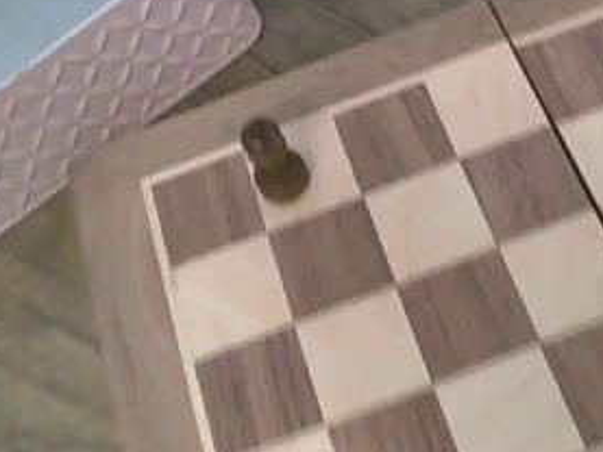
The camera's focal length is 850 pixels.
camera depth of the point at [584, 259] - 22.1 cm
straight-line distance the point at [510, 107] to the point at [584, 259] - 5.4 cm
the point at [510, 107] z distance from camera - 24.9 cm
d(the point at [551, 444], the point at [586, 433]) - 0.9 cm
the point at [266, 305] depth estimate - 23.9 cm
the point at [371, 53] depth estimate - 27.1 cm
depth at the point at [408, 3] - 31.2 cm
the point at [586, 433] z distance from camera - 19.9 cm
